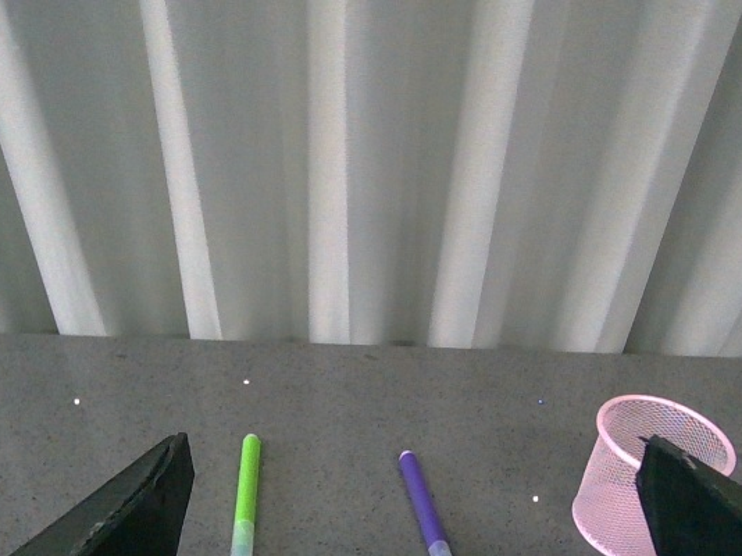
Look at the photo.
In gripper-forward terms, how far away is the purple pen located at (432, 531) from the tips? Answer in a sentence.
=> Depth-wise, along the approach, the purple pen located at (432, 531) lies in front of the fingers by 21.5 cm.
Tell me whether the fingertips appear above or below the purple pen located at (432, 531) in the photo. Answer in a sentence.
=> In the photo, the fingertips are above the purple pen located at (432, 531).
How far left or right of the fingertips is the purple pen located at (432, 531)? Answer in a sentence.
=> The lateral move that lines the hand up with the purple pen located at (432, 531) is 4.7 cm to the right.
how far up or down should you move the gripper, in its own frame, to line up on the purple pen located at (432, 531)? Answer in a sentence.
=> In the eye-in-hand camera, the up/down gap between the gripper's aim and the purple pen located at (432, 531) is 26.5 cm down.
